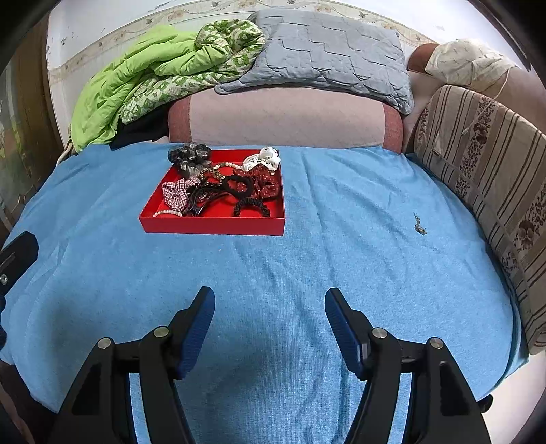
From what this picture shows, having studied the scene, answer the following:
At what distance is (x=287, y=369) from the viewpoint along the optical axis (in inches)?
7.21

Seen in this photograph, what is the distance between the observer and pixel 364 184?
427 mm

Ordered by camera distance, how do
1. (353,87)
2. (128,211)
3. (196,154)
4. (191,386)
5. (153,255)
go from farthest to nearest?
(353,87) → (196,154) → (128,211) → (153,255) → (191,386)

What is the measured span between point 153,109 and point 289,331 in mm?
743

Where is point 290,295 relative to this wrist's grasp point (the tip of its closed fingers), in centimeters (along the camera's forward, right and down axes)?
(12.0, 2.5, 3.8)

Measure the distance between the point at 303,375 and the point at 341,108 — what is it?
0.667 meters

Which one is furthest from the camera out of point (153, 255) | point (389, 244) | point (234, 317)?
point (389, 244)

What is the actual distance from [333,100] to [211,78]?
0.380 m

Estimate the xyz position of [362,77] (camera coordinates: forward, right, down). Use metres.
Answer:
(0.469, 0.292, -0.493)

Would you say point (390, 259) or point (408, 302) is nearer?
point (408, 302)

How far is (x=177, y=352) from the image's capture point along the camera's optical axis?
6.4 centimetres

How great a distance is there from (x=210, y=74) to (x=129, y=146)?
1.166 feet

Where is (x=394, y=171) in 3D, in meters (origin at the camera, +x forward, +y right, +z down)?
(0.482, 0.344, -0.174)

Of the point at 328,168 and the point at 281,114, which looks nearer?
the point at 328,168

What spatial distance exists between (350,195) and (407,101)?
0.505 m

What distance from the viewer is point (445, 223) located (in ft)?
1.148

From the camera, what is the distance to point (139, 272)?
0.846 ft

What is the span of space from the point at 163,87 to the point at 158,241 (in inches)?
20.93

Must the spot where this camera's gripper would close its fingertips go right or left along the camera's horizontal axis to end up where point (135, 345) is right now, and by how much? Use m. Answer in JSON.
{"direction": "left", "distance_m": 0.057}

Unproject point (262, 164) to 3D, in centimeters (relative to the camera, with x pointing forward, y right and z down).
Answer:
(39.3, -1.3, -13.8)

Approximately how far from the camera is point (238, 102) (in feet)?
1.722

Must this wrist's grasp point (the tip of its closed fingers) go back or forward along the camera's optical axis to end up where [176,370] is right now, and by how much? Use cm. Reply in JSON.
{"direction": "back", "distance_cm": 7.1}

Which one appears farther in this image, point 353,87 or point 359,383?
point 353,87

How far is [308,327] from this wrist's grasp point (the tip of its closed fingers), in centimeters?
11.9

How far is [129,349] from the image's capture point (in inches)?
2.46

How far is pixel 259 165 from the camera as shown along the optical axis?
0.392 m

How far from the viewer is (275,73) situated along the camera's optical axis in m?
0.470
